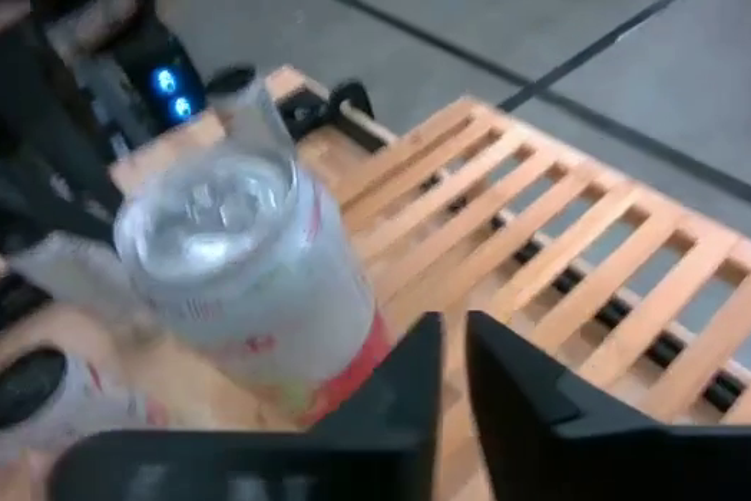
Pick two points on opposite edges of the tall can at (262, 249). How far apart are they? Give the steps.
Actual size ≈ 5.9 cm
Endpoints: (155, 313), (335, 207)
Size in pixels = √((335 - 155)² + (313 - 207)²) = 209 px
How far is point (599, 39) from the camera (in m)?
2.087
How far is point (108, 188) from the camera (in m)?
0.172
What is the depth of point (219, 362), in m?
0.146
